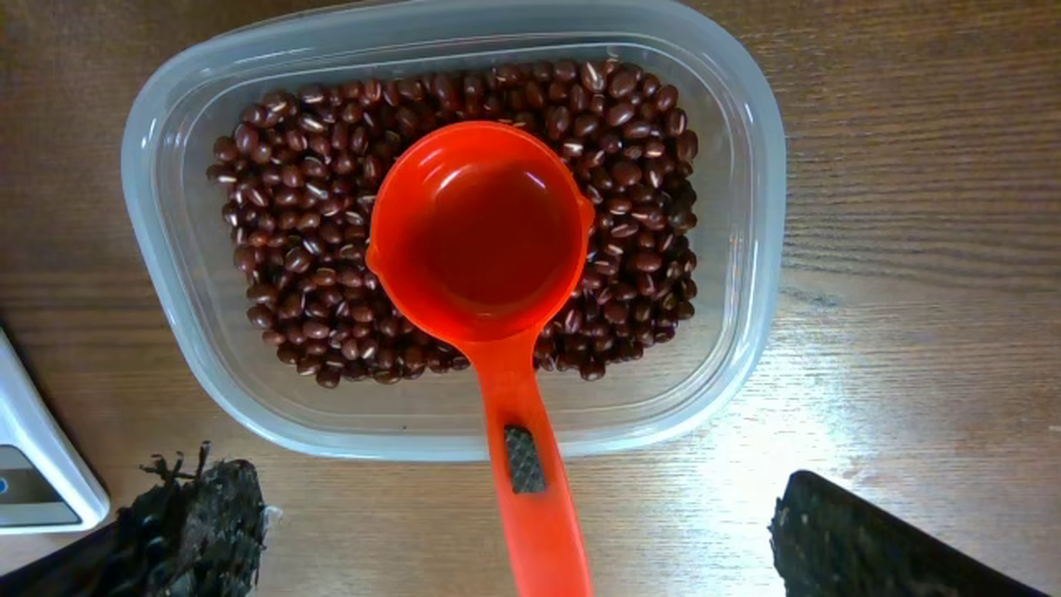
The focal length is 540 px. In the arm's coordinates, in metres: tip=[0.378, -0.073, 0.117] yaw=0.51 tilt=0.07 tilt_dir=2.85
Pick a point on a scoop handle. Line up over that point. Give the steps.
Scoop handle: pixel (542, 536)
Going straight down, the gripper lands at: (537, 352)
Gap right in the picture ~ 0.003 m
Gap up in the picture ~ -0.046 m
Picture right, in the arm's axes = (cos(yaw), sin(yaw)) = (cos(0.51), sin(0.51)) = (0.873, 0.488)
Picture up, in the arm's axes = (-sin(yaw), cos(yaw)) = (-0.488, 0.873)
Move = gap right * picture right + gap up * picture up = 0.003 * (0.873, 0.488) + (-0.046) * (-0.488, 0.873) = (0.025, -0.039) m
Goal = tip + move = (0.378, -0.073) + (0.025, -0.039) = (0.403, -0.112) m
Length of the move = sqrt(0.025**2 + (-0.039)**2) = 0.046 m
Lined up to begin with (within 0.02 m)? 0.046 >= 0.02, so no
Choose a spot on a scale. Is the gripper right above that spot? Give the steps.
Scale: pixel (53, 498)
Going straight down, the gripper lands at: (537, 352)
Gap right in the picture ~ -0.234 m
Gap up in the picture ~ -0.117 m
Picture right, in the arm's axes = (cos(yaw), sin(yaw)) = (cos(0.51), sin(0.51)) = (0.873, 0.488)
Picture up, in the arm's axes = (-sin(yaw), cos(yaw)) = (-0.488, 0.873)
Move = gap right * picture right + gap up * picture up = -0.234 * (0.873, 0.488) + (-0.117) * (-0.488, 0.873) = (-0.147, -0.216) m
Goal = tip + move = (0.378, -0.073) + (-0.147, -0.216) = (0.231, -0.289) m
Length of the move = sqrt((-0.147)**2 + (-0.216)**2) = 0.261 m
Lined up (within 0.02 m)? 0.261 >= 0.02, so no
